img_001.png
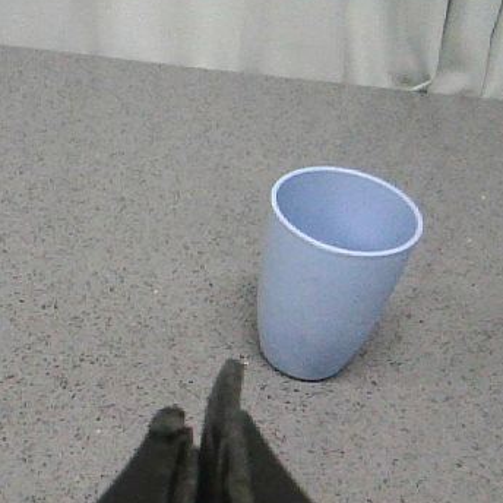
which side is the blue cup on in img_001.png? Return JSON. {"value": "right"}
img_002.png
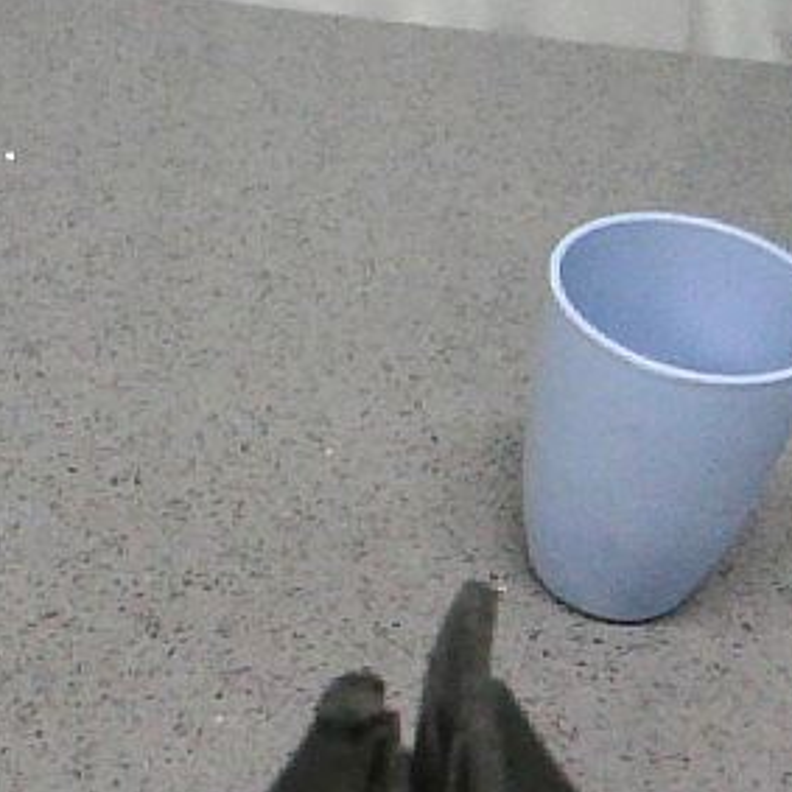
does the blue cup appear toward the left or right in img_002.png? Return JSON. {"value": "right"}
